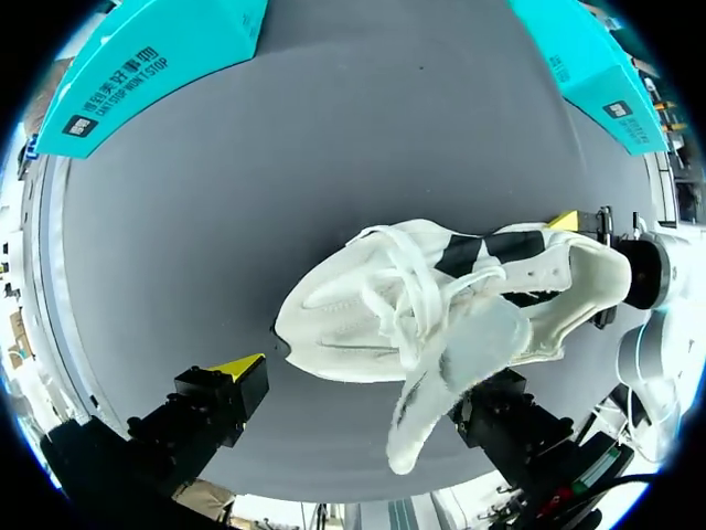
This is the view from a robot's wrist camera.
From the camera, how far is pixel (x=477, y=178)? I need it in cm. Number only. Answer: 17.9
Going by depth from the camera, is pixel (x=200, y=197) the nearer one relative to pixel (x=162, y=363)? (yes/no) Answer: yes
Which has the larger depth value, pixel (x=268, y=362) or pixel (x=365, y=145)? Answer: pixel (x=268, y=362)
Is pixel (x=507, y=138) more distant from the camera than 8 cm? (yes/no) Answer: yes
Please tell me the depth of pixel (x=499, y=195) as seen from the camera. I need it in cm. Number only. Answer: 18.1
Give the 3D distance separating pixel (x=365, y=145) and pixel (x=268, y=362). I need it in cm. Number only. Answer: 21.7
